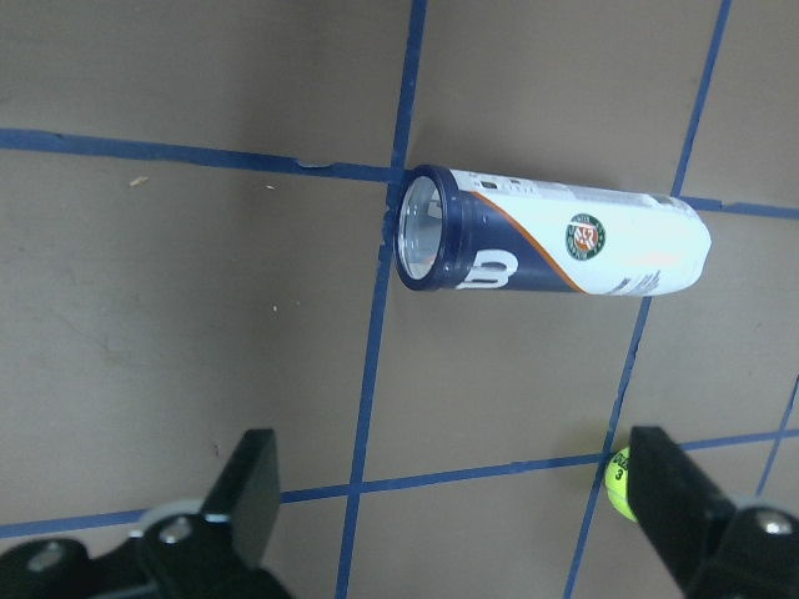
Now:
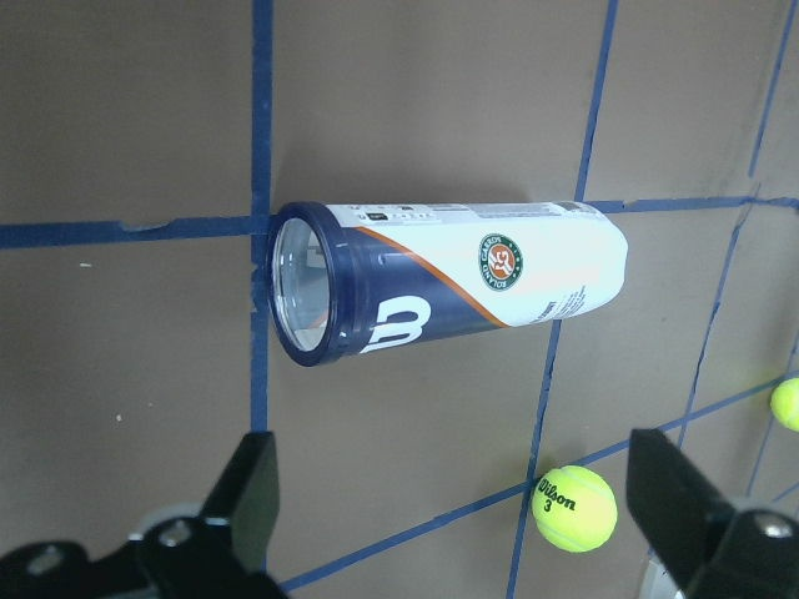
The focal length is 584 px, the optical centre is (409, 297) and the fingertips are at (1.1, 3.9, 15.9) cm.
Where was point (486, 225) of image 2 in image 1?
[579, 205]
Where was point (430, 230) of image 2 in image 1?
[529, 202]
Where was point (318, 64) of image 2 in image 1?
[456, 55]
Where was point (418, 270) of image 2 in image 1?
[512, 231]
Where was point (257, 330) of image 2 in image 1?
[383, 260]
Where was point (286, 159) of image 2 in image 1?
[423, 128]
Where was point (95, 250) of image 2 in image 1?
[277, 177]
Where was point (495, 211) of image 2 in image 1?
[590, 194]
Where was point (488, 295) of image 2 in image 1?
[569, 262]
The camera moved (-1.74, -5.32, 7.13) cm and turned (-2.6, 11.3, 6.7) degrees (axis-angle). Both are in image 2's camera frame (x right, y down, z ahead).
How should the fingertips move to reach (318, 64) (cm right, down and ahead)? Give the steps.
Match in image 1: (456, 55)
Lens distortion: small
With the camera's turn undone = (456, 55) rotated by (2.6, -11.3, -6.7) degrees = (309, 24)
Parallax in y = 24 - 64 = -40 px
Pixels from centre = 24 - 297 = -273 px
Depth = (focal length * move down - pixels from centre * move ahead) / parallax = (584 * (-5.32) - (-273) * 7.13) / (-40) = (-3106.88 - (-1946.49)) / (-40) = -1160.39 / (-40) = 29.0 cm
Right of the camera = (x - centre x) * depth / focal length = (318 - 409) * 29.0 / 584 = -4.5 cm
Down from the camera = (y - centre y) * depth / focal length = (64 - 297) * 29.0 / 584 = -11.6 cm
Offset = (right, down, depth) - fingertips = (-4.5, -11.6, 29.0) - (1.1, 3.9, 15.9) = (-5.6, -15.5, 13.1) cm
Between the fingers? no
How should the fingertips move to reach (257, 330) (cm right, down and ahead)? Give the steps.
Match in image 1: (383, 260)
Lens distortion: small
With the camera's turn undone = (383, 260) rotated by (2.6, -11.3, -6.7) degrees = (259, 242)
Parallax in y = 242 - 330 = -88 px
Pixels from centre = 242 - 297 = -55 px
Depth = (focal length * move down - pixels from centre * move ahead) / parallax = (584 * (-5.32) - (-55) * 7.13) / (-88) = (-3106.88 - (-392.15)) / (-88) = -2714.73 / (-88) = 30.8 cm
Right of the camera = (x - centre x) * depth / focal length = (257 - 409) * 30.8 / 584 = -8.0 cm
Down from the camera = (y - centre y) * depth / focal length = (330 - 297) * 30.8 / 584 = 1.7 cm
Offset = (right, down, depth) - fingertips = (-8.0, 1.7, 30.8) - (1.1, 3.9, 15.9) = (-9.1, -2.2, 14.9) cm
Between the fingers? no
